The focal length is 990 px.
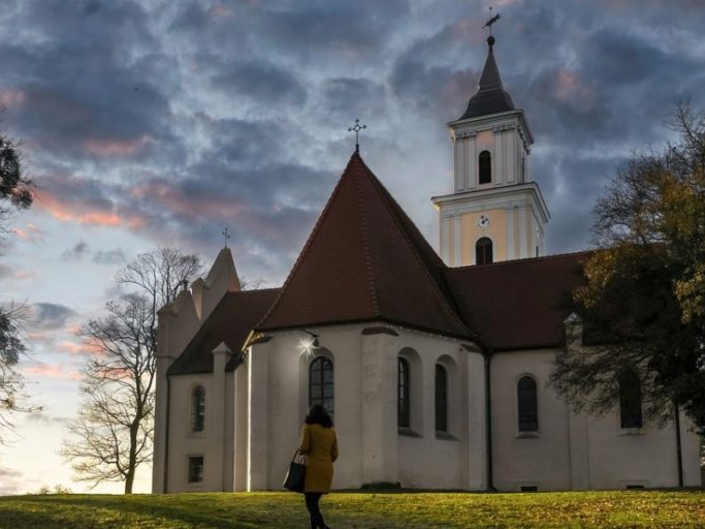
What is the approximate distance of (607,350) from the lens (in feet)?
93.7

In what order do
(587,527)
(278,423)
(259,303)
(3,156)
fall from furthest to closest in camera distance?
1. (259,303)
2. (278,423)
3. (3,156)
4. (587,527)

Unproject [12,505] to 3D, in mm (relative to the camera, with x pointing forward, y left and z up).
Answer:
(20330, 6858, -4872)

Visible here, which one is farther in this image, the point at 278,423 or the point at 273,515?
the point at 278,423

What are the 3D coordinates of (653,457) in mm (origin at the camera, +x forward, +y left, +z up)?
(32745, -10044, -6418)

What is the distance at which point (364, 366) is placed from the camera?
30804 millimetres

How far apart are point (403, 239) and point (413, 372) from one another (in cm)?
535

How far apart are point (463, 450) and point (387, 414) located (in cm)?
403

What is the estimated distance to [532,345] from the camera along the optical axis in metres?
35.2

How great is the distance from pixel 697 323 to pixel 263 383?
46.3 ft

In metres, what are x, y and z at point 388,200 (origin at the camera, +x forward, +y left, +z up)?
(38.16, -1.39, 2.44)

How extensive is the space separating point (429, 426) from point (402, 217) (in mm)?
9899

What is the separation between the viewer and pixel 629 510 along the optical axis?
1775 cm

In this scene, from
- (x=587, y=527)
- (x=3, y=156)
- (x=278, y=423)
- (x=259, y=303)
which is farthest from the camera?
(x=259, y=303)

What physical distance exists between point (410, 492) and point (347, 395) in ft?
13.2

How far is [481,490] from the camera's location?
32.9 metres

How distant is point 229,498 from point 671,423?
1691 cm

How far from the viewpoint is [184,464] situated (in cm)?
3943

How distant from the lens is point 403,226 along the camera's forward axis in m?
37.6

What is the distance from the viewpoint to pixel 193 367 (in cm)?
4033

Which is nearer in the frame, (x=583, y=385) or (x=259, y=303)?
(x=583, y=385)

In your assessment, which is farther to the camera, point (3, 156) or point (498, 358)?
point (498, 358)

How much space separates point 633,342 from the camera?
88.8 feet
